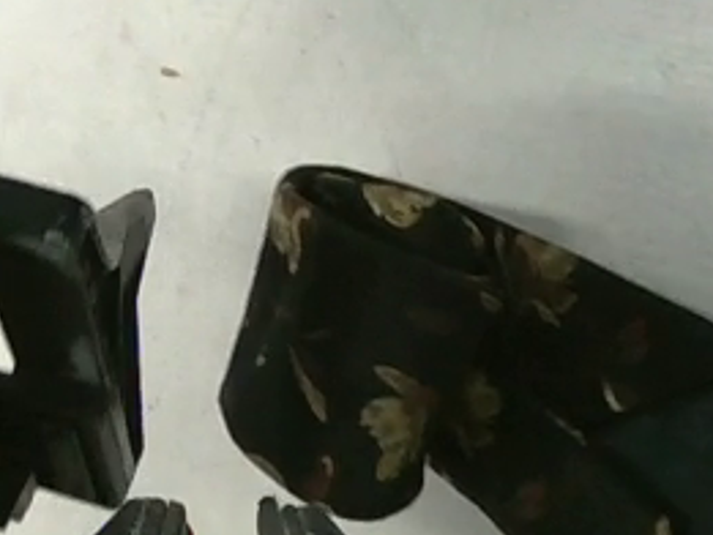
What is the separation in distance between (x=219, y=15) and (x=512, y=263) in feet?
0.530

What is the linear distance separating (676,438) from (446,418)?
0.063 metres

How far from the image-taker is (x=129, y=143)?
43.6 cm

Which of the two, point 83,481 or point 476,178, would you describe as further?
point 476,178

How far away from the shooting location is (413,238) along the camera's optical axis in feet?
0.922

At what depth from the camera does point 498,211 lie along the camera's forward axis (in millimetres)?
302

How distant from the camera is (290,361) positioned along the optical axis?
0.278 m

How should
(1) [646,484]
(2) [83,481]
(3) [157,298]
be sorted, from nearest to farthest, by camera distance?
1. (2) [83,481]
2. (1) [646,484]
3. (3) [157,298]

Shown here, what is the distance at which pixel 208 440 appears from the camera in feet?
1.309

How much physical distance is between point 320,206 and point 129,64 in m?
0.184

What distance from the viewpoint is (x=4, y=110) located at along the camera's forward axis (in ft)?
1.701

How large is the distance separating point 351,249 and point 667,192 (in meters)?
0.076

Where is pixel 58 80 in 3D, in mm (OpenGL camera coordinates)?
(-134, 84, -476)

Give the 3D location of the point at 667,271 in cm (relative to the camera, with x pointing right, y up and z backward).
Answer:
(7.3, -0.1, -26.6)

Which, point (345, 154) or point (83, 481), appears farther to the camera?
point (345, 154)

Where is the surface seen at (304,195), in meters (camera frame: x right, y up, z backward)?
(-0.014, 0.019, -0.286)

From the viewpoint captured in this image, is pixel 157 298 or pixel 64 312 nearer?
pixel 64 312

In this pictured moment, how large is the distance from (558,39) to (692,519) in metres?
0.124

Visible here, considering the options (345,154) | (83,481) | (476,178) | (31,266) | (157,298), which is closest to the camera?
(31,266)

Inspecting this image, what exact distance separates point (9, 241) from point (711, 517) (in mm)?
166

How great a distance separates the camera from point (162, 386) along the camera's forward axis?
1.384ft

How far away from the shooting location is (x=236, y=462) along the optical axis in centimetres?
38.7

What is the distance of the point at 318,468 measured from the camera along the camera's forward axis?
0.279 meters
